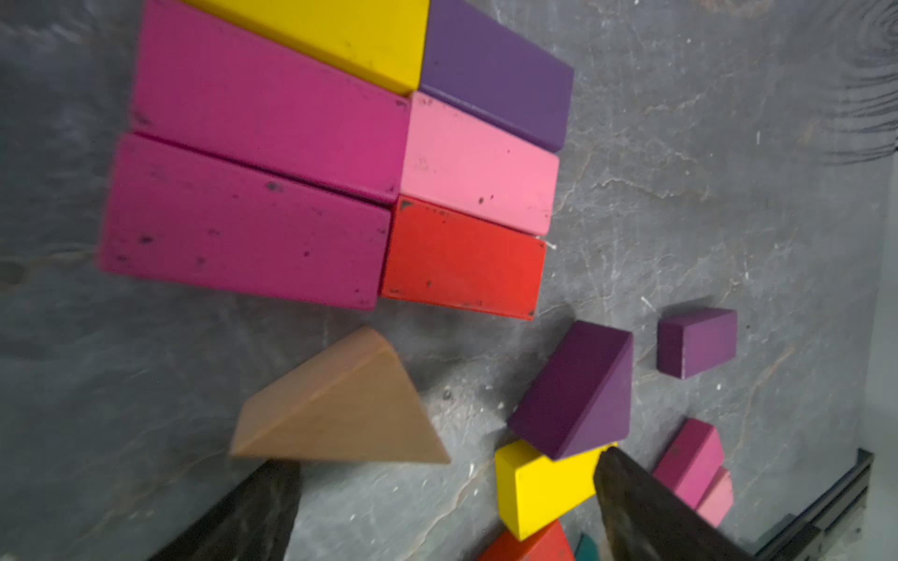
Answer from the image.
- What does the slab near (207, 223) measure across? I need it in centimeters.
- About 2.8 centimeters
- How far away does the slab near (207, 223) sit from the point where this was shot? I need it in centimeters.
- About 7.3 centimeters
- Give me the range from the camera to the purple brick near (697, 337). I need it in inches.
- About 6.9 inches
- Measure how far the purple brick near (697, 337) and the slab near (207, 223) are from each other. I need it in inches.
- About 8.9 inches
